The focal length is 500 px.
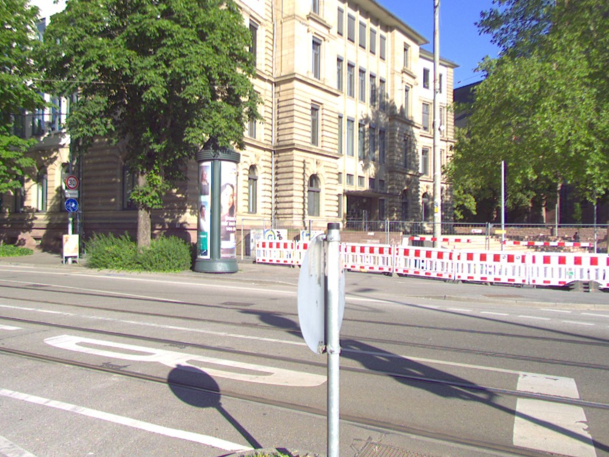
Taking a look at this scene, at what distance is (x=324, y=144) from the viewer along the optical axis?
35.5m

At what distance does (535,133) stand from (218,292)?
76.7 feet

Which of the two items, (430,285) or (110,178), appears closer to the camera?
(430,285)

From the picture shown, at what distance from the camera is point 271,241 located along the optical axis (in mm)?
26171

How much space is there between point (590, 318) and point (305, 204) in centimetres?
2429

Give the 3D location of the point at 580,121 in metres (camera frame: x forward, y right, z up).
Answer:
(26.11, 13.25, 5.04)

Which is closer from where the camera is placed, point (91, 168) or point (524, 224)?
point (91, 168)

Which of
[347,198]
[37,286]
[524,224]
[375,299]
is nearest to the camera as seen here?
[375,299]

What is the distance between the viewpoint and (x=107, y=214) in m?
27.2

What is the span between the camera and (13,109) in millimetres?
25102

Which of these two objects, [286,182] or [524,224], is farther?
[524,224]

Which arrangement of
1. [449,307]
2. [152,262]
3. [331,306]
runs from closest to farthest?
[331,306] < [449,307] < [152,262]

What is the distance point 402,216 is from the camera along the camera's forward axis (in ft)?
155

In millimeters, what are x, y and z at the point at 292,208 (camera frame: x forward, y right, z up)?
(32561, -826, 1297)

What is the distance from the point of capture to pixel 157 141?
20.8m

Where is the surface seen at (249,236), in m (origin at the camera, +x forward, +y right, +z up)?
(26.91, -2.94, -0.42)

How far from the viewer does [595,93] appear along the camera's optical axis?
2751 centimetres

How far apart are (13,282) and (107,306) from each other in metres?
6.06

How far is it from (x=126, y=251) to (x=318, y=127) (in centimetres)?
1933

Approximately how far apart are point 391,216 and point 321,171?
11.9 m

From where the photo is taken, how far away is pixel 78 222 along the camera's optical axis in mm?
27240

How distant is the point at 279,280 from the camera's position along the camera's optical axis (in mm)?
16822

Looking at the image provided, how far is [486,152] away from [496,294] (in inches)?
719
